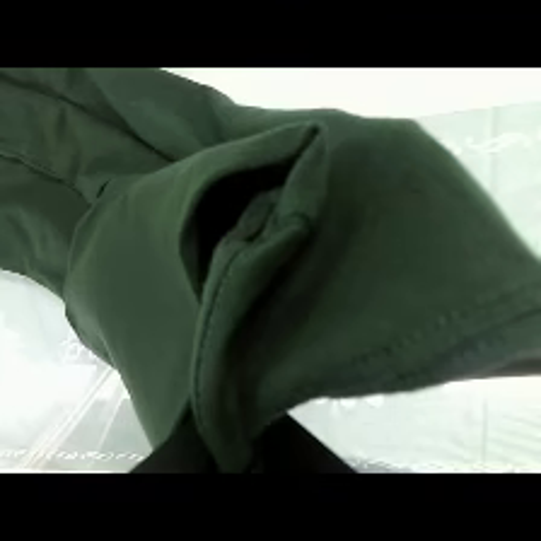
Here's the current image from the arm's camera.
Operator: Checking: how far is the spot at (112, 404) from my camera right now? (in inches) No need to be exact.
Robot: Roughly 19in.
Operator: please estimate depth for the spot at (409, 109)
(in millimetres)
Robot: Roughly 327mm.
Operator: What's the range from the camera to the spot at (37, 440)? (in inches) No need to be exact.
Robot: Roughly 21in.
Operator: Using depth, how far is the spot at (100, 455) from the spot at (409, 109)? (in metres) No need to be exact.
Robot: Roughly 0.40m.
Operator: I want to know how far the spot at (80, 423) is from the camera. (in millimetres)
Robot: Roughly 507mm.
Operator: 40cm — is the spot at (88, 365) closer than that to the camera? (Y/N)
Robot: N.
